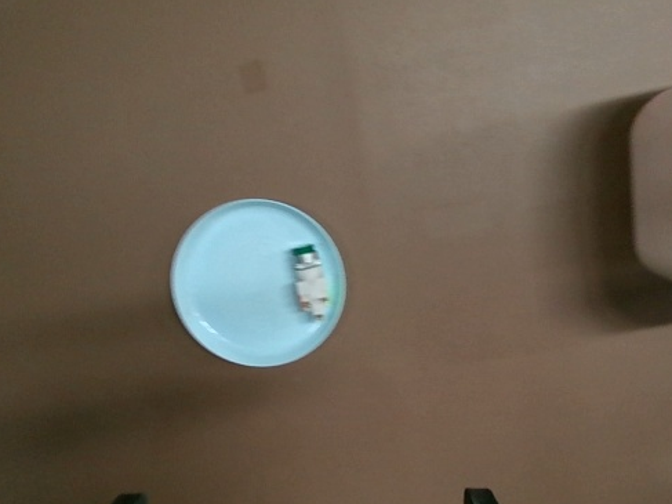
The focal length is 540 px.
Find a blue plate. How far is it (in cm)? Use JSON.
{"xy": [232, 278], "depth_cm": 58.9}
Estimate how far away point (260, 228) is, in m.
0.577
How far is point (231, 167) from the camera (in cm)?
56.4
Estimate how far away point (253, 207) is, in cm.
56.8
